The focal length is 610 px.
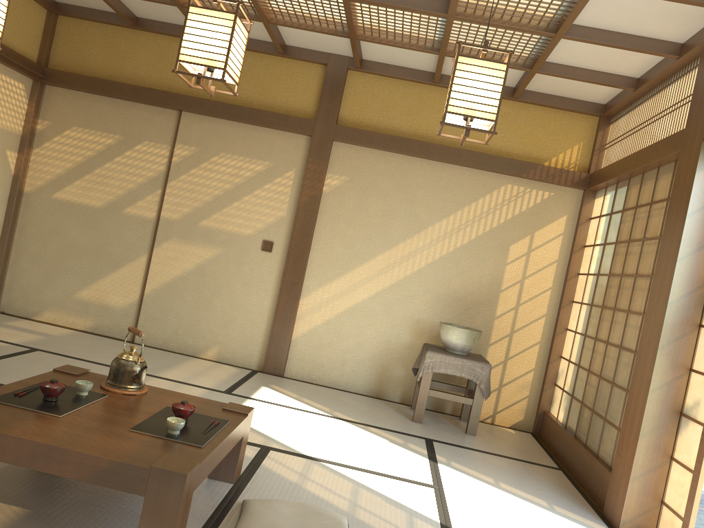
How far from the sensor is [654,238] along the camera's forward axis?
13.0 ft

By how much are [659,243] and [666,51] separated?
125 centimetres

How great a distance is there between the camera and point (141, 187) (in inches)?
228

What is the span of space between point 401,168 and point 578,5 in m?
2.31

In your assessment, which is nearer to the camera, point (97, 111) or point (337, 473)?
point (337, 473)

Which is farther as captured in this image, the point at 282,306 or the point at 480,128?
the point at 282,306

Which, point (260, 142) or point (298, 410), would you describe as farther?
point (260, 142)

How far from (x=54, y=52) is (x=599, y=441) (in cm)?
581

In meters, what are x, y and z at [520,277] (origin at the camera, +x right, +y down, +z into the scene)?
(1.52, 0.12, 5.51)

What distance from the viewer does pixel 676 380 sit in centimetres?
337

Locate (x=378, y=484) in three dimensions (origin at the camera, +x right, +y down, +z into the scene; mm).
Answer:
(146, 1212, 3355)

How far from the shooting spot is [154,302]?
5750mm

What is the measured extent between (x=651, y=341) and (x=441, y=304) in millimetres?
2266

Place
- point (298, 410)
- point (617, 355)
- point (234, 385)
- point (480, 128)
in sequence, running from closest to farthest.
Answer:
point (480, 128)
point (617, 355)
point (298, 410)
point (234, 385)

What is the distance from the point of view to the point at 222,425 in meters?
2.69

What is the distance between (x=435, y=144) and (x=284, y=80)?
1.53 m

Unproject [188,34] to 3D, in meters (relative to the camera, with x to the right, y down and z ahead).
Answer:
(-0.70, -0.98, 2.61)

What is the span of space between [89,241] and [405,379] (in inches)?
129

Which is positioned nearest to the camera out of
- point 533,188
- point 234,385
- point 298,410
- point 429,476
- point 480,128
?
point 480,128

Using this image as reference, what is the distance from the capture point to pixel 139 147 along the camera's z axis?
5794 mm

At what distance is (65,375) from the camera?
2.98 m

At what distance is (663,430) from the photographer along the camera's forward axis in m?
3.37

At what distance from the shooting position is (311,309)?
5640 mm
